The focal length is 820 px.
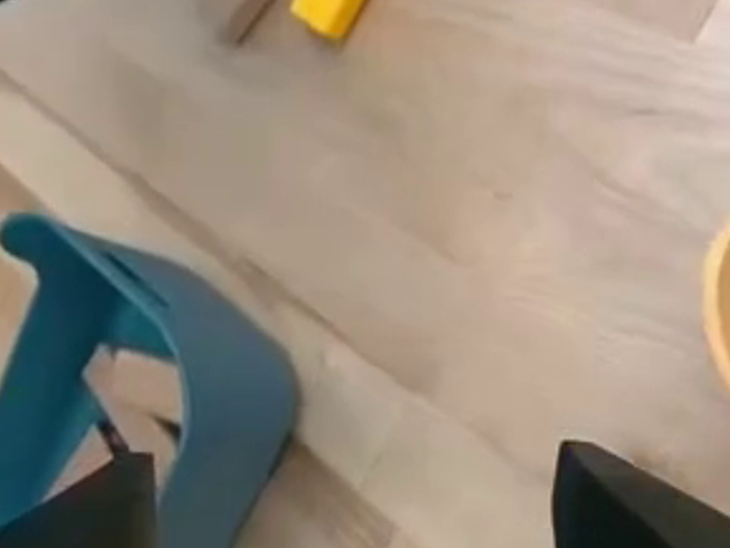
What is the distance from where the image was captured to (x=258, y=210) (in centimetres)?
35.3

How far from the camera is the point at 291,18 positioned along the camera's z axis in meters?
0.35

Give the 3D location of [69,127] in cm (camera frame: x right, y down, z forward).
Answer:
(-16.1, -8.0, 43.3)

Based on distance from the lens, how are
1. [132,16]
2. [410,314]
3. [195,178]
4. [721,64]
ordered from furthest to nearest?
1. [132,16]
2. [195,178]
3. [410,314]
4. [721,64]

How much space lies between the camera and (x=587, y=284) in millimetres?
274

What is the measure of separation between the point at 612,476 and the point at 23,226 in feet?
0.94

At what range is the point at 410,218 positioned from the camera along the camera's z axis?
0.31m

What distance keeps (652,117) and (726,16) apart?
33 millimetres

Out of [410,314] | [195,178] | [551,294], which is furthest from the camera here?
[195,178]

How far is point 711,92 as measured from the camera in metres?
0.26

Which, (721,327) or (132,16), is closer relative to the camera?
(721,327)

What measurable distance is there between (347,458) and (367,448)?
1.0 centimetres

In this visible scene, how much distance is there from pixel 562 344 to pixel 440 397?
0.05 metres

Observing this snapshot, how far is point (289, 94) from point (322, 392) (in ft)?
0.41

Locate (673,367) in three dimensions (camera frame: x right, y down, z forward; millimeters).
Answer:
(90, 28, 258)

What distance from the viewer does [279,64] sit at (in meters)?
0.35

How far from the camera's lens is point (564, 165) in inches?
11.12

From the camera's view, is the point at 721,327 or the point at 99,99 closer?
the point at 721,327

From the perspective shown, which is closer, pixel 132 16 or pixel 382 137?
pixel 382 137

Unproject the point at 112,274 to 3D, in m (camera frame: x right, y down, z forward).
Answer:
(-0.092, 0.000, 0.287)

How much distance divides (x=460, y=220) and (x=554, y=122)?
44 millimetres

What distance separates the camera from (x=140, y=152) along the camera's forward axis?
15.66 inches

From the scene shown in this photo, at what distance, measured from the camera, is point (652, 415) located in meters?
0.26
